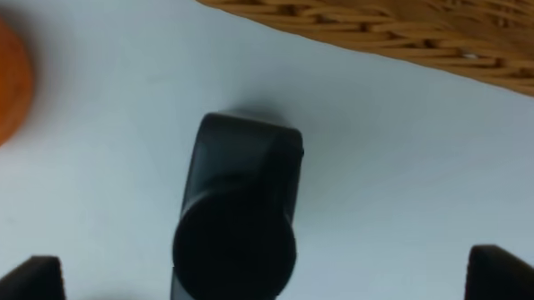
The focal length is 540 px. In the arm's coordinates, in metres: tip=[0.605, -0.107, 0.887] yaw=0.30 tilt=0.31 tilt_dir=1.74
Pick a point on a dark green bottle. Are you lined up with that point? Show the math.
Dark green bottle: pixel (236, 219)
Going straight down, the gripper lands at: (260, 252)
Gap right in the picture ≈ -0.006 m
Gap up in the picture ≈ 0.008 m
Picture right, in the arm's axes = (cos(yaw), sin(yaw)) = (cos(0.30), sin(0.30)) = (0.955, 0.296)
Picture up, in the arm's axes = (-sin(yaw), cos(yaw)) = (-0.296, 0.955)
Move = gap right · picture right + gap up · picture up = -0.006 · (0.955, 0.296) + 0.008 · (-0.296, 0.955) = (-0.008, 0.006) m
New position = tip + move = (0.605, -0.107) + (-0.008, 0.006) = (0.597, -0.101) m
Length of the move = √((-0.008)² + 0.006²) = 0.010 m
Lined up (within 0.02 m)? 0.010 < 0.02, so yes
